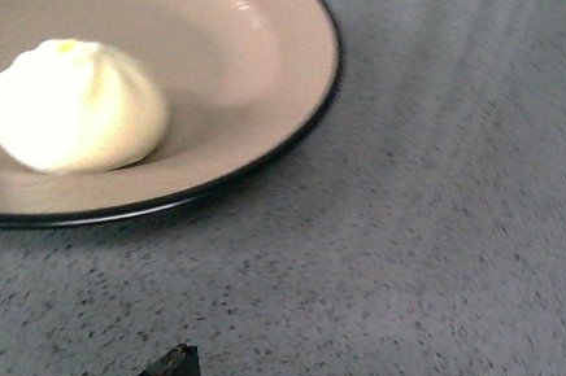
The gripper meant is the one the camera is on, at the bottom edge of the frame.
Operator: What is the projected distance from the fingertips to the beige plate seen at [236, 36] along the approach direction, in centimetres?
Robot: About 21.0 centimetres.
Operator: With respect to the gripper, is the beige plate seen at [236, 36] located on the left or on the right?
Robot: The beige plate seen at [236, 36]? left.
